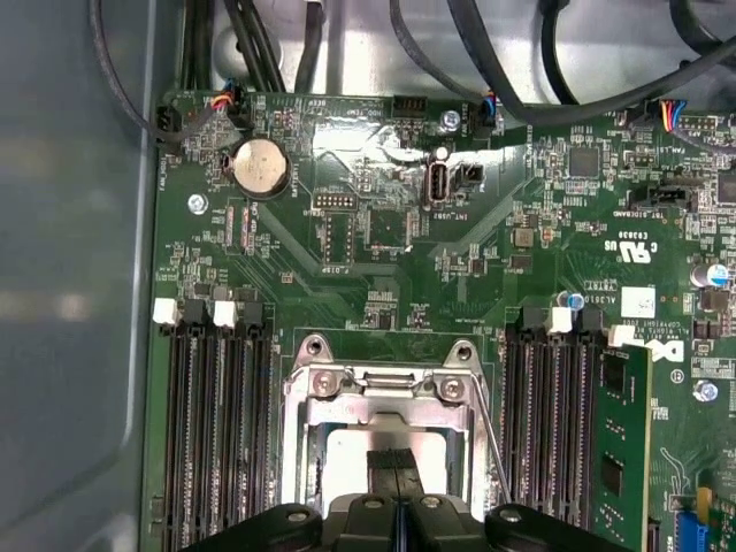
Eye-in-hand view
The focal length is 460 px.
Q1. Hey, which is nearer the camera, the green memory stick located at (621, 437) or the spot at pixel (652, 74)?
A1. Closer: the green memory stick located at (621, 437)

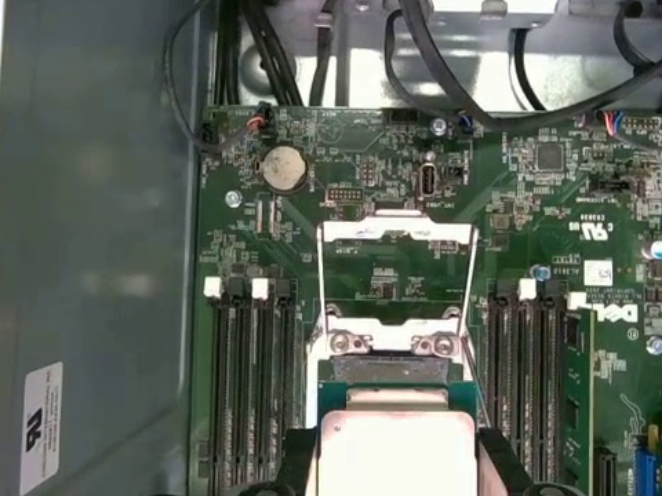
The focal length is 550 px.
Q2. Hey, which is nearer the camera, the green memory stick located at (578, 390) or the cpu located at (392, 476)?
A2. Closer: the cpu

